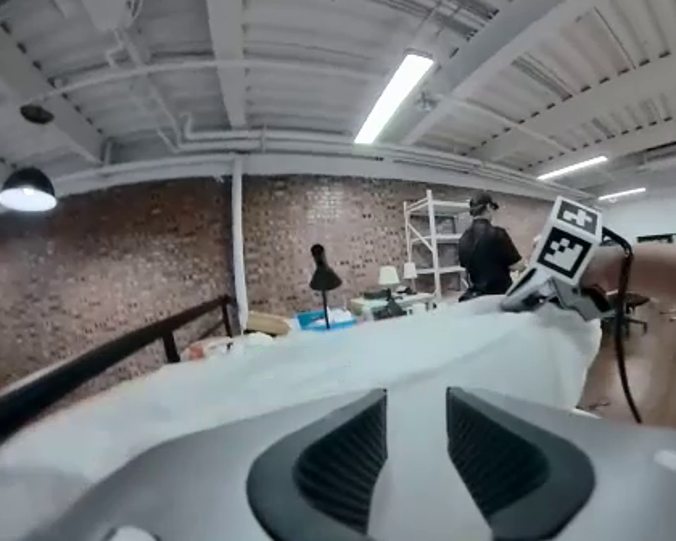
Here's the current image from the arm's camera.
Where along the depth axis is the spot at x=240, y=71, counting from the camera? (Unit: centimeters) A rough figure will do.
About 180cm
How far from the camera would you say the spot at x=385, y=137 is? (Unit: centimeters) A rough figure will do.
About 297cm
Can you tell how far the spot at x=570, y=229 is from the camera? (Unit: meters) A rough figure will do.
About 0.18m
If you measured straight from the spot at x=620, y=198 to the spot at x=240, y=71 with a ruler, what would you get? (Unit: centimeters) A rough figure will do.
About 750cm
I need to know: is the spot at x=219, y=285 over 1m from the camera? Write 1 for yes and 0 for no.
1
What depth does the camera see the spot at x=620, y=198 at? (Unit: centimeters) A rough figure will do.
About 315cm
